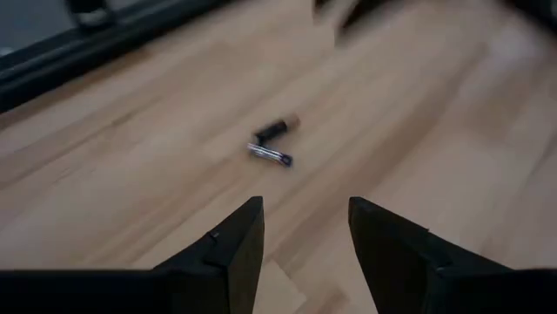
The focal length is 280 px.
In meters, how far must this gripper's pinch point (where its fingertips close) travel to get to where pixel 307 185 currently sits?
0.16

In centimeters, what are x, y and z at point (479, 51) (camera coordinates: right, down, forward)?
(27.7, -15.0, 38.9)

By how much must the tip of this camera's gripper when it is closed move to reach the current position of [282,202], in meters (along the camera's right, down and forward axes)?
(-0.008, 0.020, 0.146)

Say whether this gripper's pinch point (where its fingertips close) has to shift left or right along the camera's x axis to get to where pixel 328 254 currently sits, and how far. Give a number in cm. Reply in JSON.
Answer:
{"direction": "right", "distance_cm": 3.2}

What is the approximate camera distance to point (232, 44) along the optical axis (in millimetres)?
321

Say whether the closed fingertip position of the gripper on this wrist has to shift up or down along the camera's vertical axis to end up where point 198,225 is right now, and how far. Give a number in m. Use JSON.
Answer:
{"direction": "down", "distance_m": 0.036}

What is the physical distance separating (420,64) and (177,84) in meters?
0.30

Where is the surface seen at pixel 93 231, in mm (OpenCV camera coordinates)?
(-148, 57, 221)

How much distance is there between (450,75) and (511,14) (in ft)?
0.66

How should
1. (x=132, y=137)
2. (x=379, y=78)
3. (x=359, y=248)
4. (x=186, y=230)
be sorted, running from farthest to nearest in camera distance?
(x=379, y=78)
(x=132, y=137)
(x=186, y=230)
(x=359, y=248)

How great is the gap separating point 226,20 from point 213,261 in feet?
1.10

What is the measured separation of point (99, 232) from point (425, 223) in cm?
28.7

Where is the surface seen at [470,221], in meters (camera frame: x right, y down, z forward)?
(0.190, 0.062, 0.279)

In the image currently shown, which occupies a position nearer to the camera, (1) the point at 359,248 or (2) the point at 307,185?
(1) the point at 359,248

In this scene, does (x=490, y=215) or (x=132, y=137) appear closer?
(x=132, y=137)

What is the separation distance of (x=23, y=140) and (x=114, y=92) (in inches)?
3.27

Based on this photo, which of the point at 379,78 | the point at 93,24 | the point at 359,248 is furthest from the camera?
the point at 379,78

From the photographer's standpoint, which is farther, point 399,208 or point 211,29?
point 211,29

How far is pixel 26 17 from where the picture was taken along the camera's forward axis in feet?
0.93

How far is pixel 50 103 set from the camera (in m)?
0.26

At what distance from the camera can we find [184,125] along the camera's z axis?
27.0 centimetres

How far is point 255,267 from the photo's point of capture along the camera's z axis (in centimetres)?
8.7

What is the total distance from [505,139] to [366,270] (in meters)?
0.34

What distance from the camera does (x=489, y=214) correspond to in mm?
287

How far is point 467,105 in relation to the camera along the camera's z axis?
1.128 feet

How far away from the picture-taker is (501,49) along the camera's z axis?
0.40 meters

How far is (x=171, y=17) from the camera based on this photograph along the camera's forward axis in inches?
11.95
